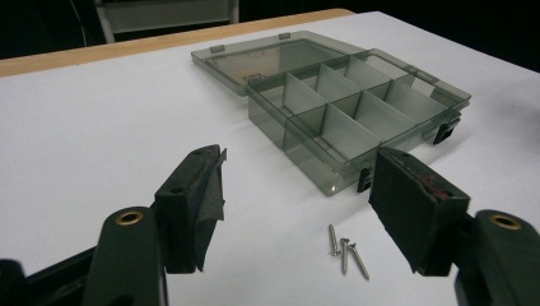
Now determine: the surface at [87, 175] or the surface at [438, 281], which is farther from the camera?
It's the surface at [87, 175].
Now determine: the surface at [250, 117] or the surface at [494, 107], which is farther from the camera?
It's the surface at [494, 107].
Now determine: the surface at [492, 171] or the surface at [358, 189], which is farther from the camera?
It's the surface at [492, 171].
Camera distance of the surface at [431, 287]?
Depth: 17.8cm.
